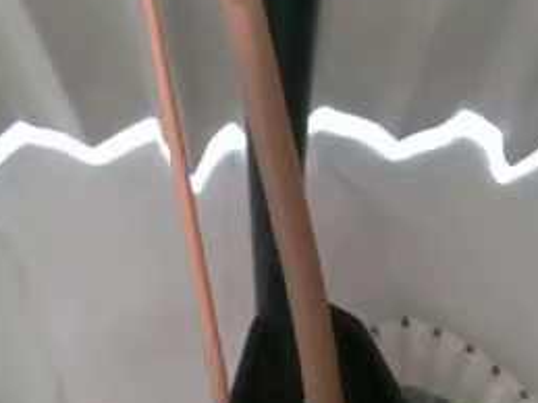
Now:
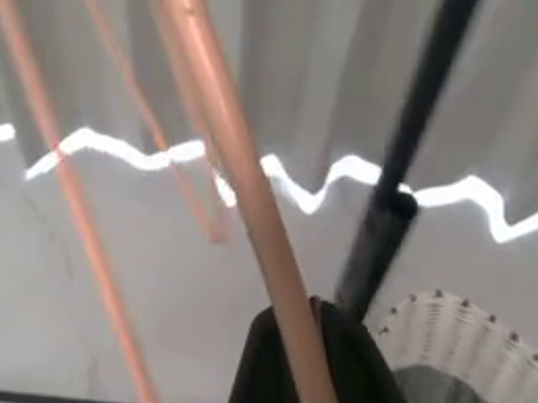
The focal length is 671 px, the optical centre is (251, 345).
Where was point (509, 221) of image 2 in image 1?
[511, 160]
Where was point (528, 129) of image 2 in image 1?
[523, 58]
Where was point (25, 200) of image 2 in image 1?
out of view
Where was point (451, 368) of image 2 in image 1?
[434, 389]
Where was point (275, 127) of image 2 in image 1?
[228, 94]
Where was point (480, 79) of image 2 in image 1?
[457, 12]
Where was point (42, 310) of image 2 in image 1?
out of view
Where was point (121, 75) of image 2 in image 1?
[39, 59]
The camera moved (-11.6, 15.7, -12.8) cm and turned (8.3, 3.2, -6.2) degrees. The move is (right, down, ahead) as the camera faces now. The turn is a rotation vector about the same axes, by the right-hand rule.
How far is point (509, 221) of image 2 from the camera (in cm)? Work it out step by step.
Same point in image 1: (511, 160)
Lens distortion: small
Corrected for the turn = (511, 160) rotated by (-8.3, -3.2, 6.2) degrees = (475, 289)
Parallax in y = 289 − 221 = 68 px
Pixels from centre = 289 − 345 = -56 px
Depth = (focal length × move down − pixels from centre × move ahead) / parallax = (671 × 15.7 − (-56) × (-12.8)) / 68 = (10534.7 − 716.8) / 68 = 9817.9 / 68 = 144.4 cm
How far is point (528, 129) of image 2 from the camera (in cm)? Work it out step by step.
Same point in image 1: (523, 58)
Lens distortion: small
Corrected for the turn = (523, 58) rotated by (-8.3, -3.2, 6.2) degrees = (491, 198)
Parallax in y = 198 − 129 = 69 px
Pixels from centre = 198 − 345 = -147 px
Depth = (focal length × move down − pixels from centre × move ahead) / parallax = (671 × 15.7 − (-147) × (-12.8)) / 69 = (10534.7 − 1881.6) / 69 = 8653.1 / 69 = 125.4 cm
